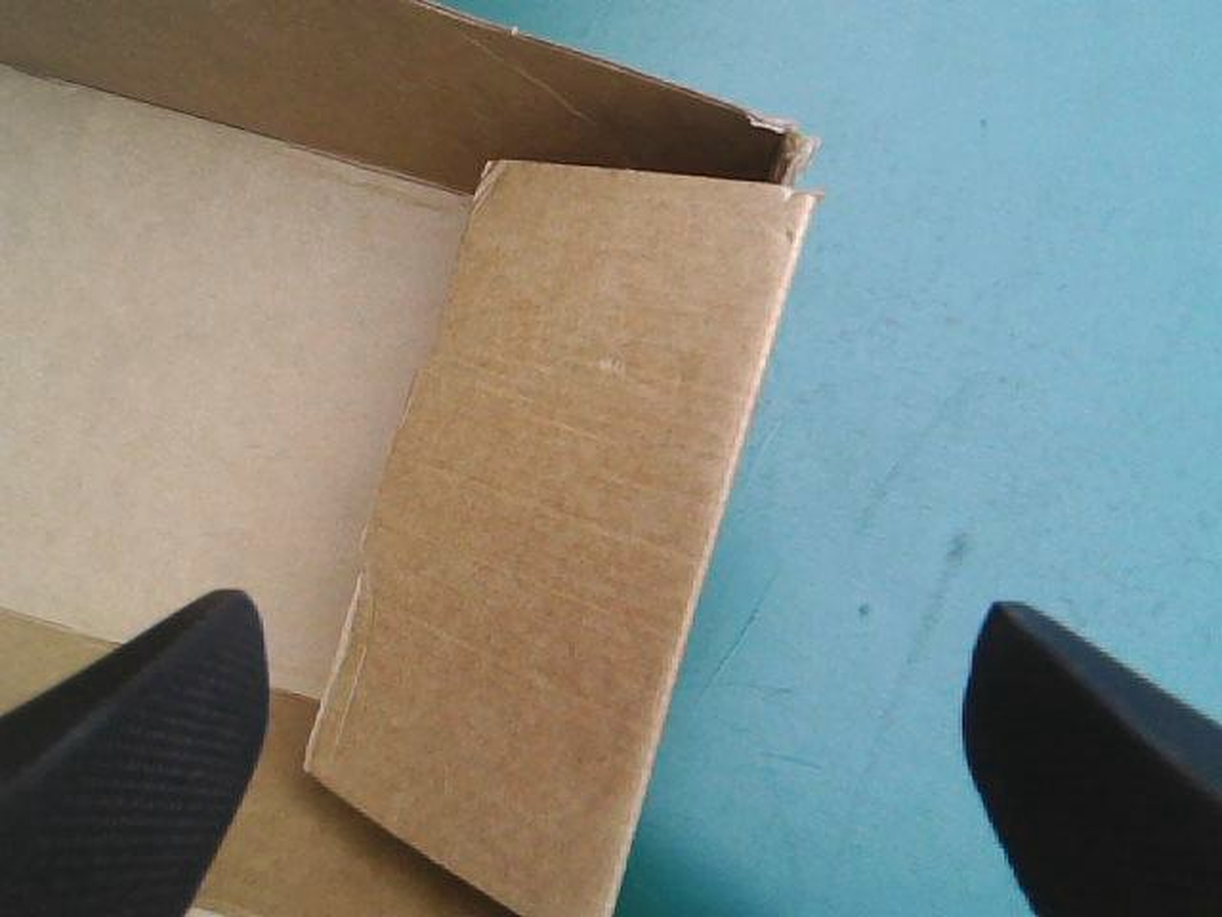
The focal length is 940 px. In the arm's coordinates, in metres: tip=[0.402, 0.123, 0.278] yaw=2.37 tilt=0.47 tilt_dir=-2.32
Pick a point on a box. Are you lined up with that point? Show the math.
Box: at (392, 295)
Spot straight below the gripper: (617, 572)
Error right in the picture ≈ -0.079 m
Error up in the picture ≈ 0.092 m
Picture right, in the arm's axes = (cos(yaw), sin(yaw)) = (cos(2.37), sin(2.37)) = (-0.717, 0.697)
Picture up, in the arm's axes = (-sin(yaw), cos(yaw)) = (-0.697, -0.717)
Move = error right × picture right + error up × picture up = -0.079 × (-0.717, 0.697) + 0.092 × (-0.697, -0.717) = (-0.007, -0.121) m
Goal = tip + move = (0.402, 0.123) + (-0.007, -0.121) = (0.395, 0.002) m
Length of the move = √((-0.007)² + (-0.121)²) = 0.121 m
Lined up (within 0.02 m)? 0.121 ≥ 0.02, so no
